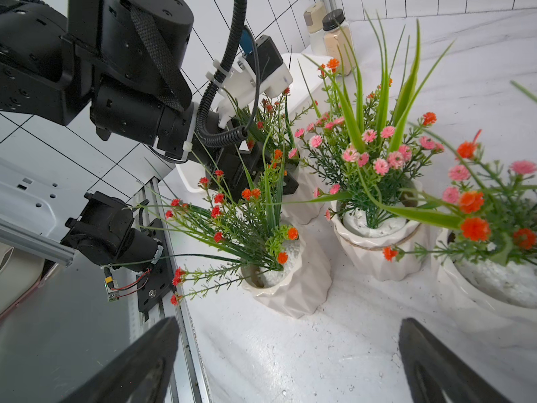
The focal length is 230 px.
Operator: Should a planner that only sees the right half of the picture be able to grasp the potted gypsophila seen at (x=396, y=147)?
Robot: Yes.
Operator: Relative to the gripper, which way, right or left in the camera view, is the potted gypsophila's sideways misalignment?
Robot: Right.
